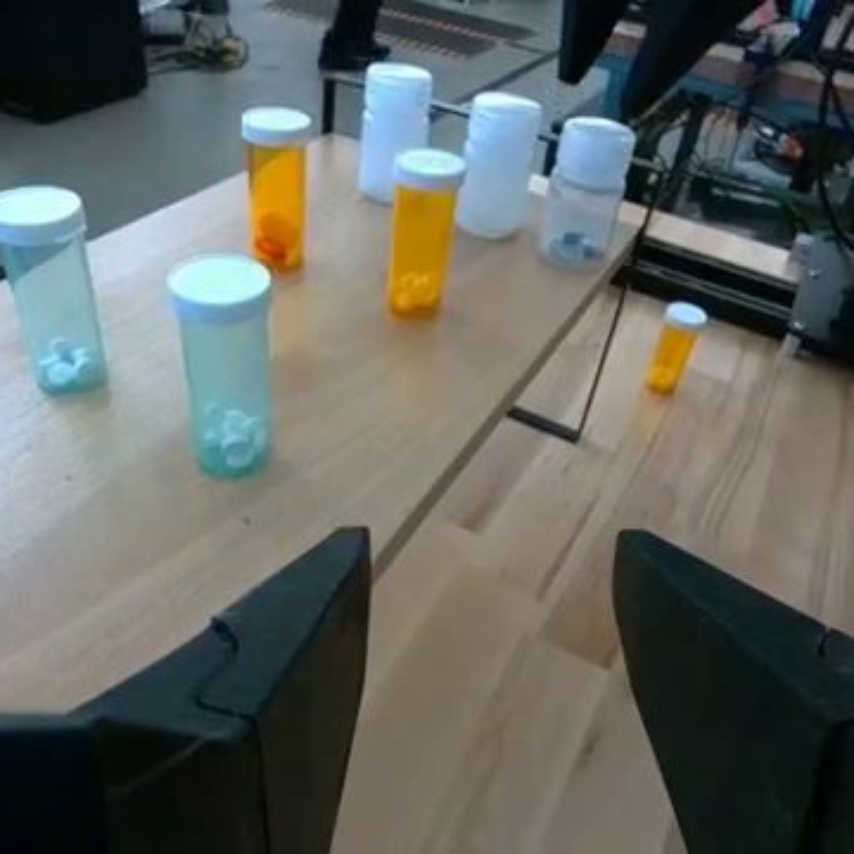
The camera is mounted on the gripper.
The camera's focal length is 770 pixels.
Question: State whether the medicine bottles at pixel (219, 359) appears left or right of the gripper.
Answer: The answer is left.

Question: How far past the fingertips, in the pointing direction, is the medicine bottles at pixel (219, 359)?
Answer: The medicine bottles at pixel (219, 359): 10.3 centimetres.

